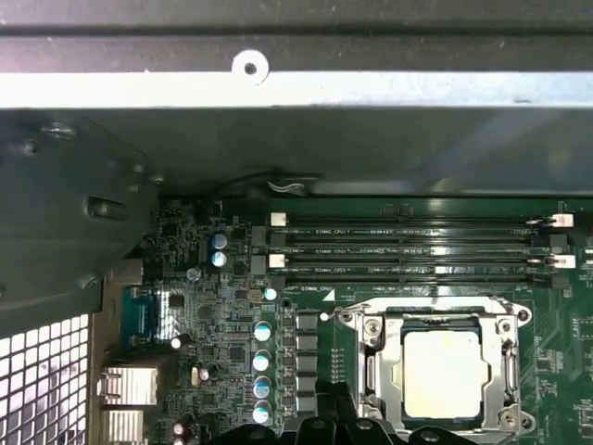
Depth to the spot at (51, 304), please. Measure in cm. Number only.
13.2

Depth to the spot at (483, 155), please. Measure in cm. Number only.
12.1

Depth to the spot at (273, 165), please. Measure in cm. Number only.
14.5

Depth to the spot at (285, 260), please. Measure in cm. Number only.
19.0

